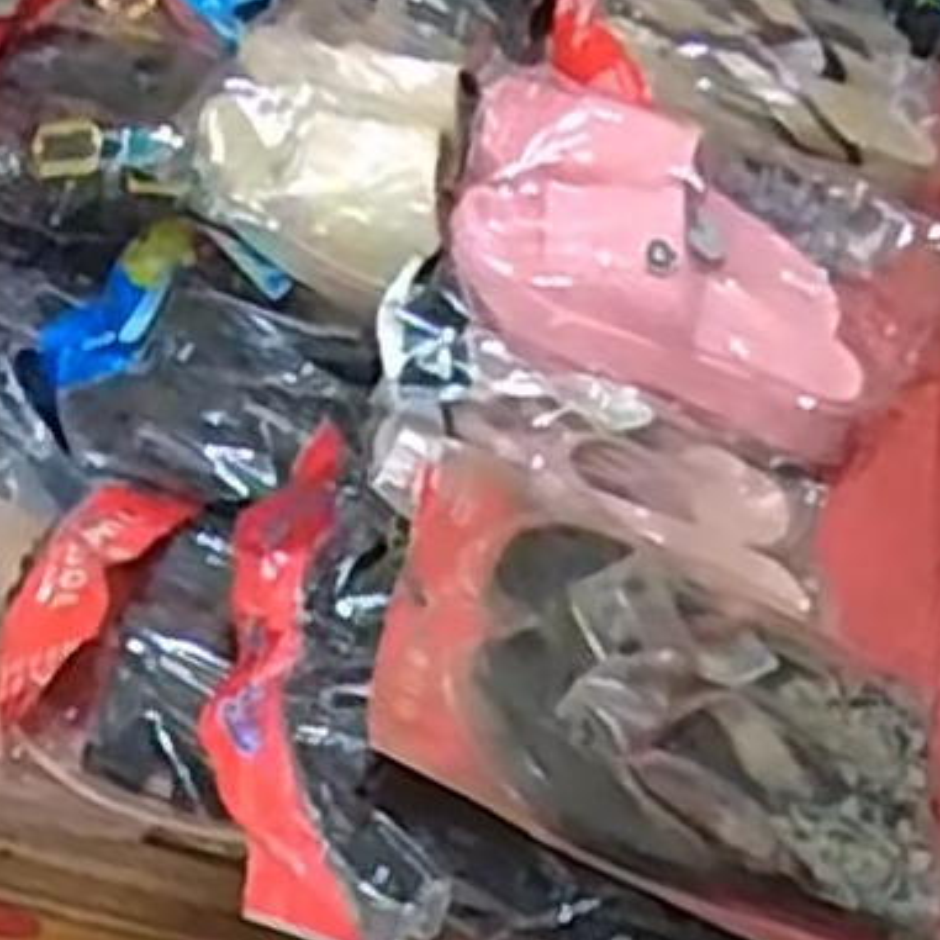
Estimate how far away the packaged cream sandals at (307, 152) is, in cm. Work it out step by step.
Endpoints: (356, 42), (356, 309)
Real size ≈ 15.1 cm
Apparent size = 309 - 42 = 267 px
Focal length ≈ 1770 px
Depth = focal length × real size / apparent size = 1770 × 15.1 / 267 = 100.1 cm
